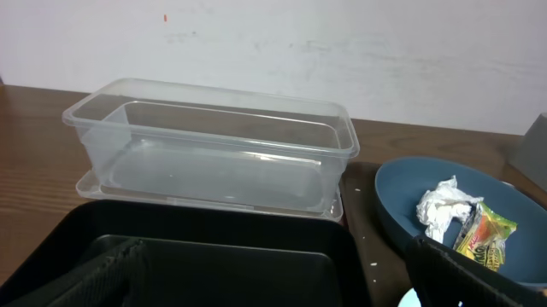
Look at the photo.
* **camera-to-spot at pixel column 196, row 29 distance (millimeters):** 531
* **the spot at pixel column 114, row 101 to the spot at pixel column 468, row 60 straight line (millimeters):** 652
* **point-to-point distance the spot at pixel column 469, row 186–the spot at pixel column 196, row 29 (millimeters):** 531
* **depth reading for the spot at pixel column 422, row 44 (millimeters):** 547
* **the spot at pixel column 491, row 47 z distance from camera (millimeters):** 549
